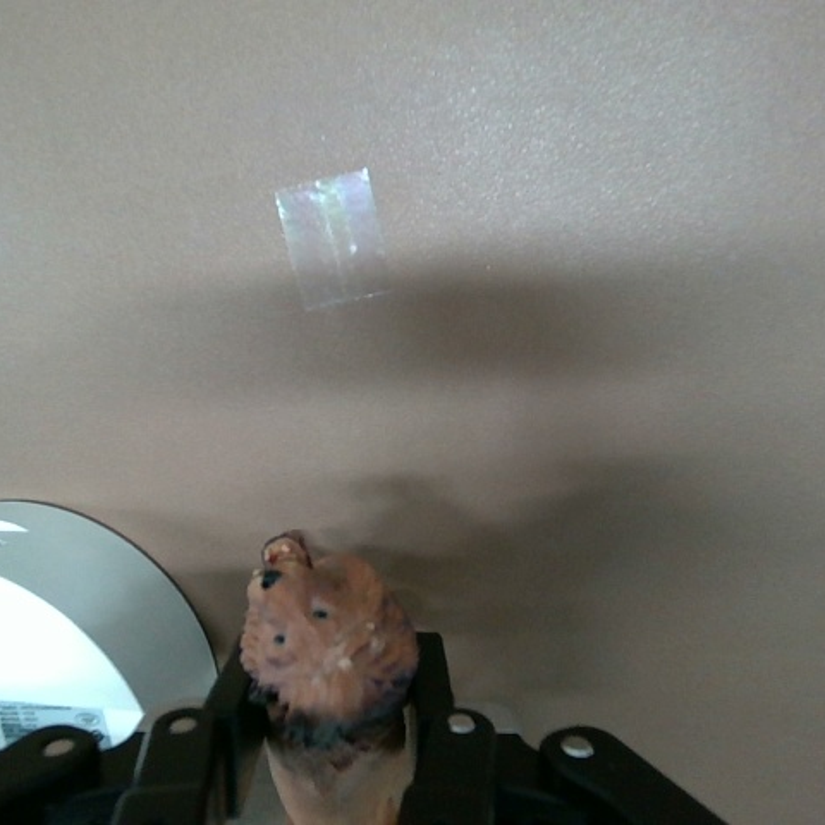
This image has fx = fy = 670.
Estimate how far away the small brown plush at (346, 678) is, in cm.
13.4
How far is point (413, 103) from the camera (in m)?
0.151
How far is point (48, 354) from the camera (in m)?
0.183
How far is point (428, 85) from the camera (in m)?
0.150
